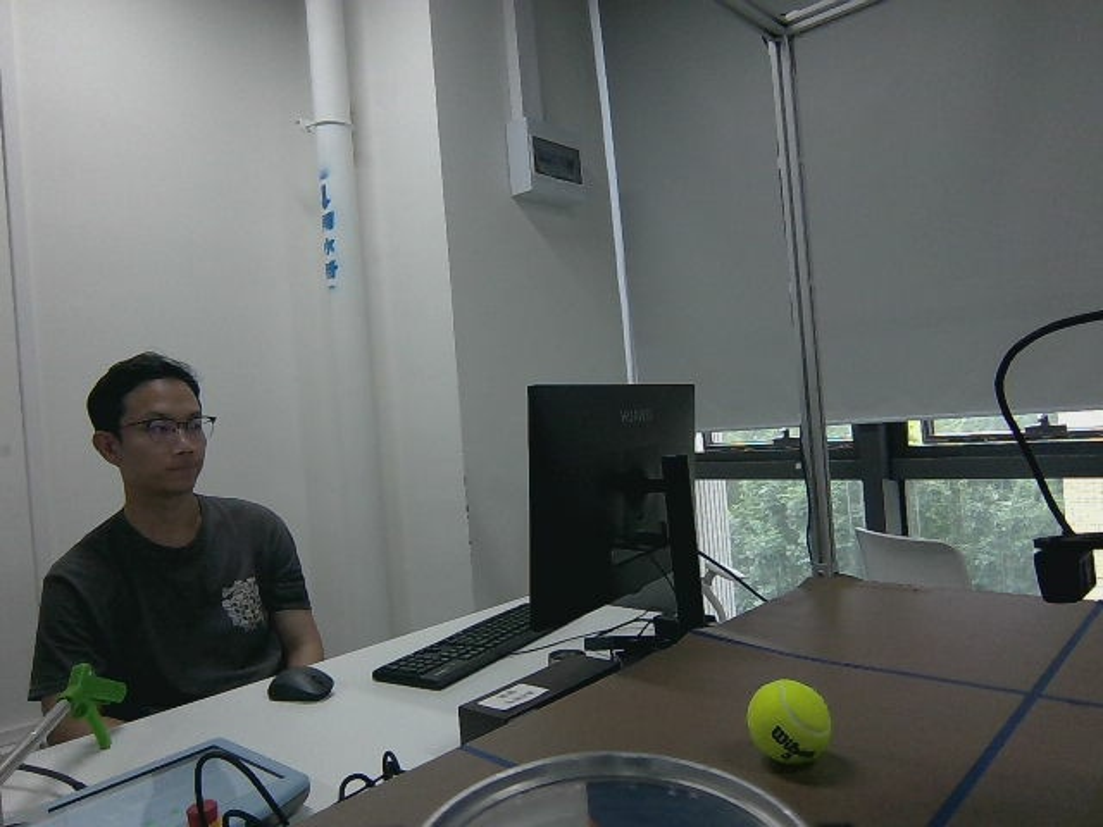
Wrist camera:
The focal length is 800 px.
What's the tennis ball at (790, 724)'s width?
68 millimetres
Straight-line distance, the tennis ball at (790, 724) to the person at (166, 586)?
1203 millimetres
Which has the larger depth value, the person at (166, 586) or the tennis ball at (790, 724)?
The person
